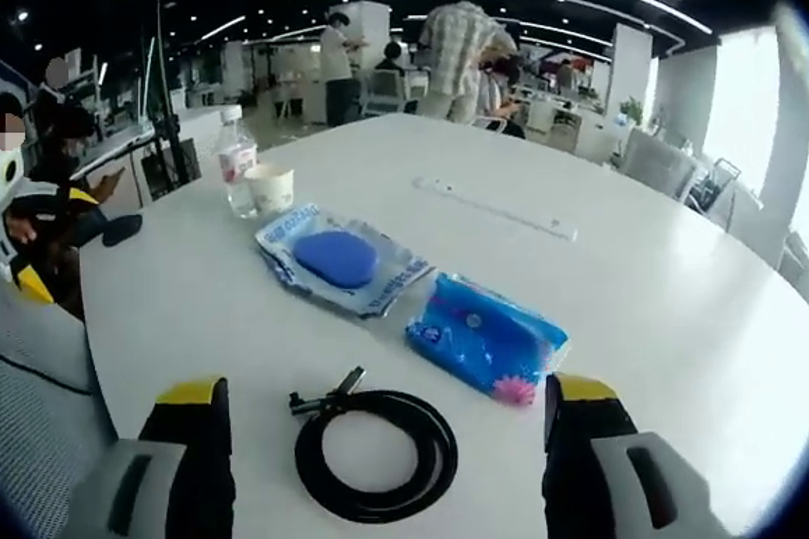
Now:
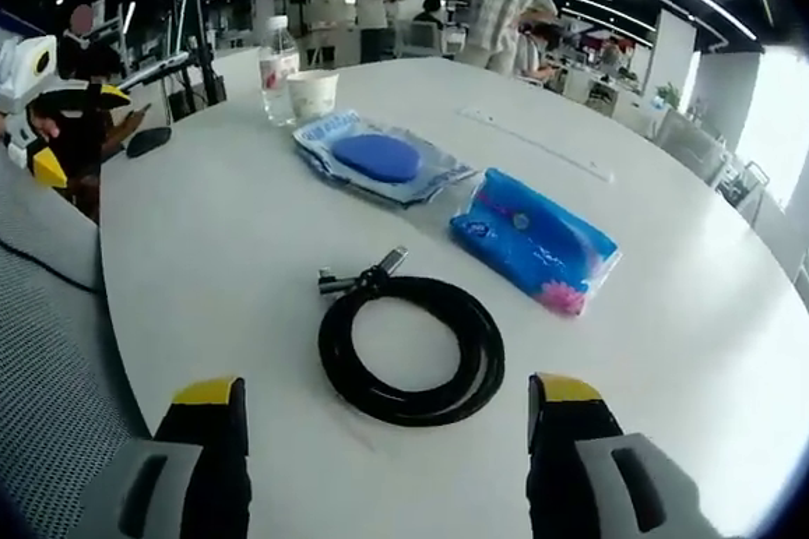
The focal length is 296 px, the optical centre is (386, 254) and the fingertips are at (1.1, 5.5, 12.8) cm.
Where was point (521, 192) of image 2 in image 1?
[473, 294]
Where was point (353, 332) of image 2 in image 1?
[323, 446]
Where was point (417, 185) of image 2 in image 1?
[373, 290]
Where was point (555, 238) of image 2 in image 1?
[507, 334]
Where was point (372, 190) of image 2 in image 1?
[331, 301]
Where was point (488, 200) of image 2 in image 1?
[441, 303]
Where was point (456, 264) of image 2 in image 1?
[412, 371]
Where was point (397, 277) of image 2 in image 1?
[357, 393]
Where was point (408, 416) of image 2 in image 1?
[376, 513]
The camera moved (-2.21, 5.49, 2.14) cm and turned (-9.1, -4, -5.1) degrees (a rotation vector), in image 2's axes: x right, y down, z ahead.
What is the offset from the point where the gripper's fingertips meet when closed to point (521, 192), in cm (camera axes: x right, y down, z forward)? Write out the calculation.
Same point in image 1: (473, 294)
Lens distortion: too large to triangulate
Depth ~ 22.2 cm
Right of the camera ~ 11.2 cm
Down from the camera ~ -5.2 cm
From the fingertips = (right, down, depth) - fingertips = (11.2, -5.2, 22.2) - (1.1, 5.5, 12.8) = (10.1, -10.7, 9.4) cm
Would closing now pinch that exact spot? no
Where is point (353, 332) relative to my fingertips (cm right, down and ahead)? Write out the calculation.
Same point in image 1: (323, 446)
Lens distortion: too large to triangulate
Depth ~ 17.8 cm
Right of the camera = (x - centre x) * depth / focal length = (353 - 386) * 17.8 / 296 = -2.0 cm
Down from the camera = (y - centre y) * depth / focal length = (332 - 254) * 17.8 / 296 = 4.7 cm
From the fingertips = (right, down, depth) - fingertips = (-2.0, 4.7, 17.8) - (1.1, 5.5, 12.8) = (-3.1, -0.8, 5.0) cm
Would closing now pinch that exact spot? no
